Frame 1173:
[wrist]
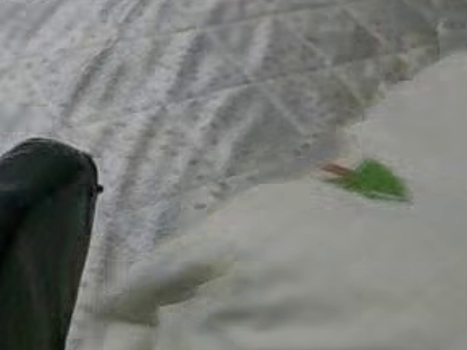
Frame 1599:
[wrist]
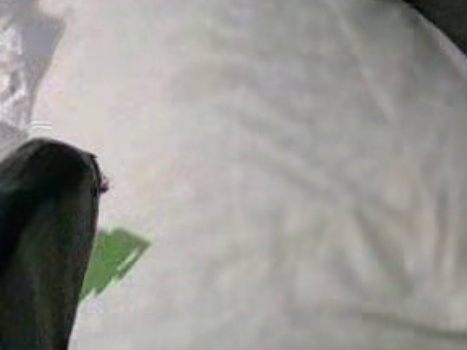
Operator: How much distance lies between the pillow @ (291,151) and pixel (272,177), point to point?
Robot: 0.019 m.
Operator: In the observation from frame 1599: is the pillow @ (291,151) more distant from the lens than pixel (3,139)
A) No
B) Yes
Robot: A) No
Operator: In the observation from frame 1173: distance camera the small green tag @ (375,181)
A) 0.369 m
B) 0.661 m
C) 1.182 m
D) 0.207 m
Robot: A) 0.369 m
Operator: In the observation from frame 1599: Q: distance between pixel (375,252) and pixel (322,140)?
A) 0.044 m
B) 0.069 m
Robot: B) 0.069 m
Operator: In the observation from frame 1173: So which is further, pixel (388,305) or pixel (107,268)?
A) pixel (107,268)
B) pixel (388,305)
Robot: A) pixel (107,268)
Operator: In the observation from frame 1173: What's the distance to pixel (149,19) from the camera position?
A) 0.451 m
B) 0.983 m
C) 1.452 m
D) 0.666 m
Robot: D) 0.666 m
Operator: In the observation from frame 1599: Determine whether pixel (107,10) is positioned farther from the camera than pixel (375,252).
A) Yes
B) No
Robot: A) Yes
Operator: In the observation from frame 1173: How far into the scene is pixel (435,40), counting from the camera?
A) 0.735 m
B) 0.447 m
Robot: A) 0.735 m
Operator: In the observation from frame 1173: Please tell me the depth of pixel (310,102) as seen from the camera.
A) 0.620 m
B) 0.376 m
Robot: A) 0.620 m
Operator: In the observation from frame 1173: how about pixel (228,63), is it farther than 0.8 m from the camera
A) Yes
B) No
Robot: B) No
